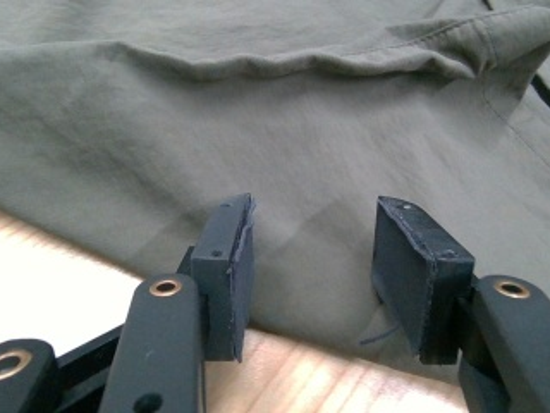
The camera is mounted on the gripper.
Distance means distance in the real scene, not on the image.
Give an estimate of the distance between the spot at (327,214) and the spot at (213,228).
Roughly 6.4 cm
Estimate the camera's range to the spot at (330,193).
Roughly 14.8 cm
Along the viewing direction, how far away is the spot at (464,305)?
Roughly 7.2 cm
which one is more distant the spot at (171,396) or the spot at (327,214)
The spot at (327,214)
